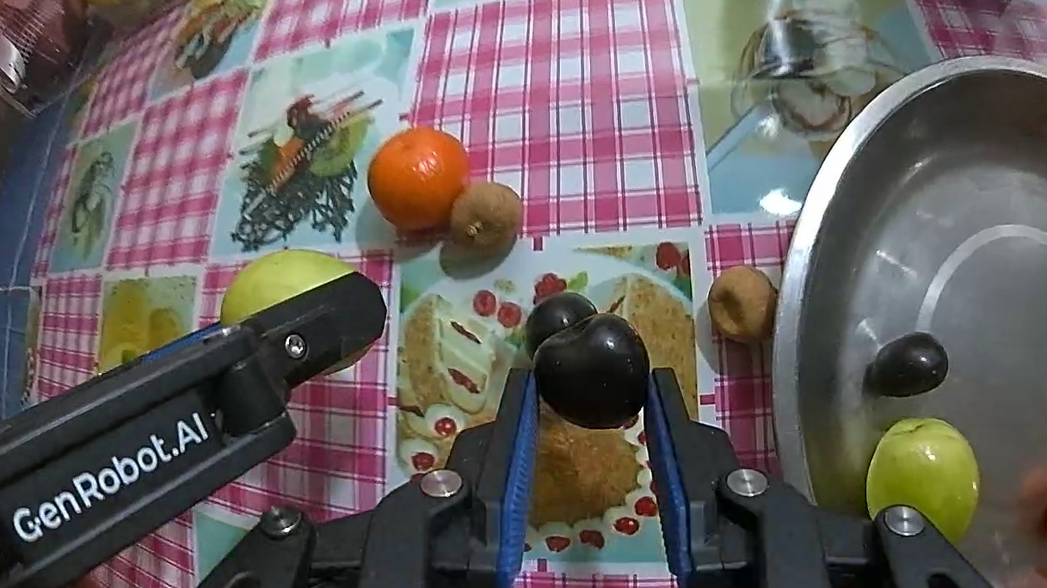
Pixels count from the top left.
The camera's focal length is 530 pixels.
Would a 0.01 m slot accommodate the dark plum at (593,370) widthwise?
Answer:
No.
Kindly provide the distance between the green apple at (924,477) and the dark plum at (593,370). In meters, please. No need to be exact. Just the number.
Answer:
0.11
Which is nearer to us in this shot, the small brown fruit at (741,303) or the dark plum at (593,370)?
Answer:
dark plum
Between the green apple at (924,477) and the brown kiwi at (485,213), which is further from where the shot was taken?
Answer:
brown kiwi
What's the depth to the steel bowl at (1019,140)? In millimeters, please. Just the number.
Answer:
164
